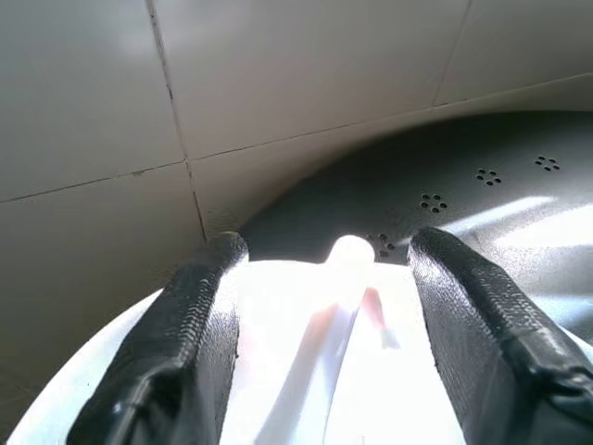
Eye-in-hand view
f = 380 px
Does the point at column 386, row 175 appear deeper in the image than the point at column 508, row 109? (yes/no)
no
the point at column 220, row 386 further than 5.3 cm from cam
(yes/no)
yes
Out of the point at column 68, row 32 and the point at column 31, row 148, which is closer in?
the point at column 68, row 32
please estimate depth for the point at column 75, row 294
27.6 cm
Depth to the point at column 503, row 175, please.
26.2 cm
